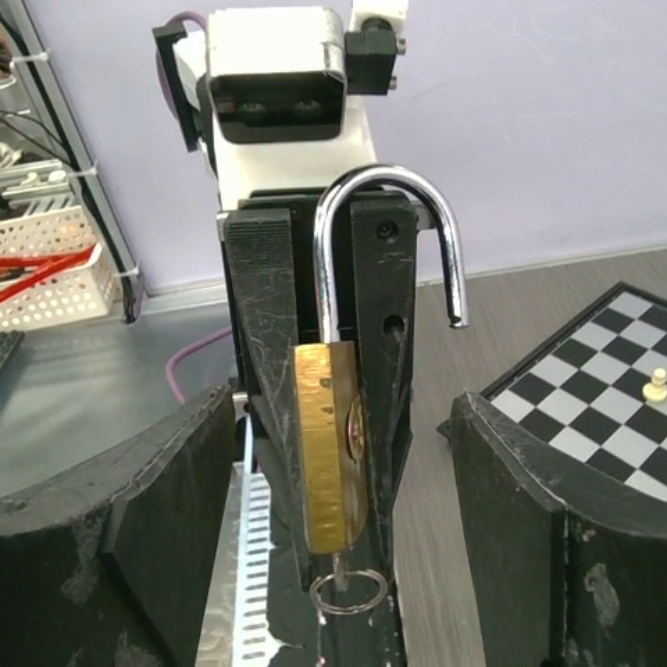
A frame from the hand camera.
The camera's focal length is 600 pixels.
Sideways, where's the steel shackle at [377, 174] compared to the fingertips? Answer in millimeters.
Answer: 11 millimeters to the right
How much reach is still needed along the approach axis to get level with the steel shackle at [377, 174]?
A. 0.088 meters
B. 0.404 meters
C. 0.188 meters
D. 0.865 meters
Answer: A
